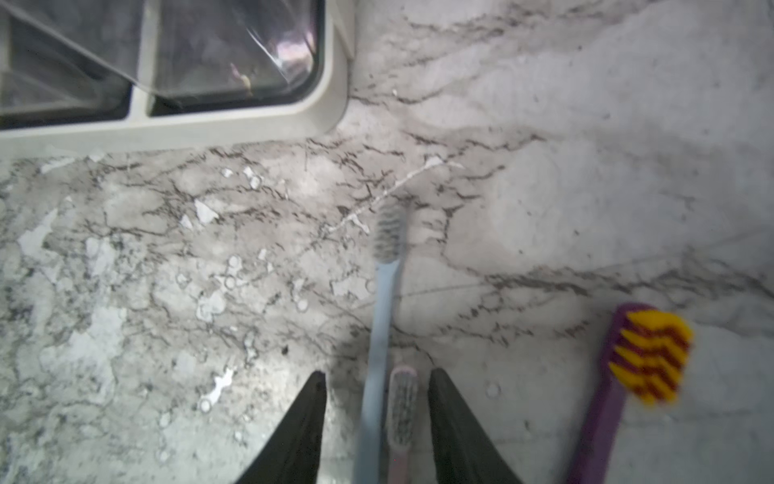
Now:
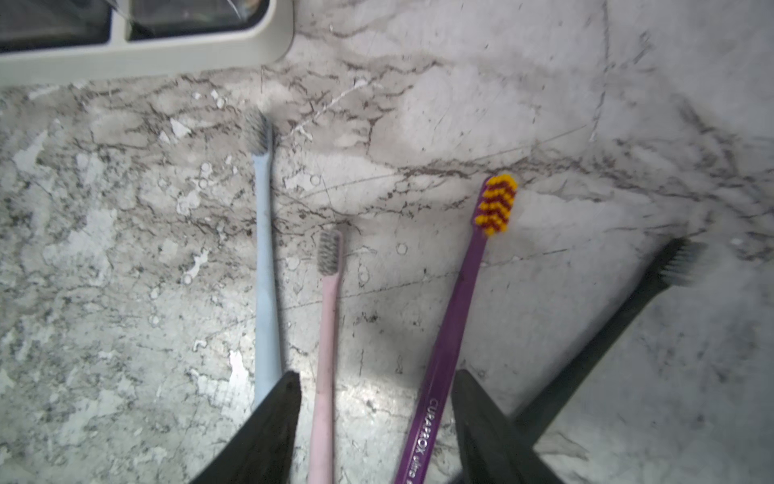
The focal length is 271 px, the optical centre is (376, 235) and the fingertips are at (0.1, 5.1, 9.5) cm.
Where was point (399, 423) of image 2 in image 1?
out of view
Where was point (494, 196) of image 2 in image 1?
[654, 347]
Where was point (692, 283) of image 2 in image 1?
out of view
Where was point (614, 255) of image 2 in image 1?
out of view
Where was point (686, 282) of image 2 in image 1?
out of view
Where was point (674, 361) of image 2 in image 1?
out of view
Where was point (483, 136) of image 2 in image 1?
[608, 237]
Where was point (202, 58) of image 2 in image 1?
[236, 132]
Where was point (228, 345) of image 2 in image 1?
out of view
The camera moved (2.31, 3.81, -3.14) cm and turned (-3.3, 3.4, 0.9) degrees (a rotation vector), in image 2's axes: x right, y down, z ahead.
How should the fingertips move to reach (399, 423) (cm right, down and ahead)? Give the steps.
Same point in image 1: out of view, so can't triangulate
Estimated depth ≈ 12.7 cm
Right of the camera ≈ 1.1 cm
Down from the camera ≈ 8.2 cm
From the fingertips = (right, down, depth) − fingertips = (1.1, 8.2, 12.7) − (0.1, 5.1, 9.5) = (1.0, 3.1, 3.2) cm
Between the fingers? no
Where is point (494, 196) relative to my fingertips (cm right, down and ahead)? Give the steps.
Same point in image 1: (654, 347)
Lens distortion: small
With the camera's turn undone = (654, 347) rotated by (3.3, -3.4, -0.9) degrees = (619, 320)
Parallax in x = 619 − 494 = 125 px
Pixels from centre = 619 − 376 = 243 px
Depth = (focal length × move right − pixels from centre × move ahead) / parallax = (271 × 2.31 − 243 × (-3.14)) / 125 = (626.01 − (-763.02)) / 125 = 1389.03 / 125 = 11.1 cm
Right of the camera = (x − centre x) × depth / focal length = (494 − 376) × 11.1 / 271 = 4.8 cm
Down from the camera = (y − centre y) × depth / focal length = (196 − 235) × 11.1 / 271 = -1.6 cm
From the fingertips = (right, down, depth) − fingertips = (4.8, -1.6, 11.1) − (0.1, 5.1, 9.5) = (4.7, -6.7, 1.6) cm
Between the fingers? no
